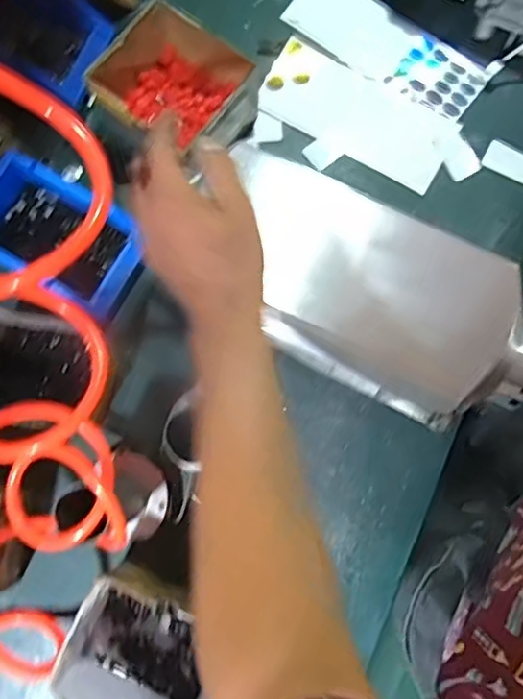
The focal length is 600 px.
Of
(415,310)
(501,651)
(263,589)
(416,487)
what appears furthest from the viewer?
(416,487)

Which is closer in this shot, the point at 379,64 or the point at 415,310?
the point at 415,310

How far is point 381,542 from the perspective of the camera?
2.223 feet

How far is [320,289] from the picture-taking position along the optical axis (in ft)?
1.654

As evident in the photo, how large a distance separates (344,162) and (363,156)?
2.4cm

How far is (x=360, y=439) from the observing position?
684 millimetres

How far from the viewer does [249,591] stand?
325 millimetres

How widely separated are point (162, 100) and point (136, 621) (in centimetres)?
59.9

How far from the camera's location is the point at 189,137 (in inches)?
27.92

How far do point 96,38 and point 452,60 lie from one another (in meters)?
0.445

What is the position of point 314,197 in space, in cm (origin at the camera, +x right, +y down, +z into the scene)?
(4.6, -13.2, 51.4)

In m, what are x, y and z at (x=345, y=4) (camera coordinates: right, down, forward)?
(0.110, -0.447, 0.750)

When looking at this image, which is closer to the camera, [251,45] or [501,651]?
[501,651]

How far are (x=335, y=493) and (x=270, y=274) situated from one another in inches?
11.70

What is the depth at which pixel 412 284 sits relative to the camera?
50.6 cm

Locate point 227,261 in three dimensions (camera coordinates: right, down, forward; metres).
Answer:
(-0.022, -0.058, 0.394)

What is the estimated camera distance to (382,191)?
73.3 centimetres

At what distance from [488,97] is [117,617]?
751mm

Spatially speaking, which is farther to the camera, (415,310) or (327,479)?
(327,479)

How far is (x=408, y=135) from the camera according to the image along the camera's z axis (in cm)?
73.3

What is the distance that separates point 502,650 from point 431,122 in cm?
63.7

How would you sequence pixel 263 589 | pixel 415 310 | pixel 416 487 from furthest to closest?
pixel 416 487
pixel 415 310
pixel 263 589

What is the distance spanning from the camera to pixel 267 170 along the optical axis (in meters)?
0.518
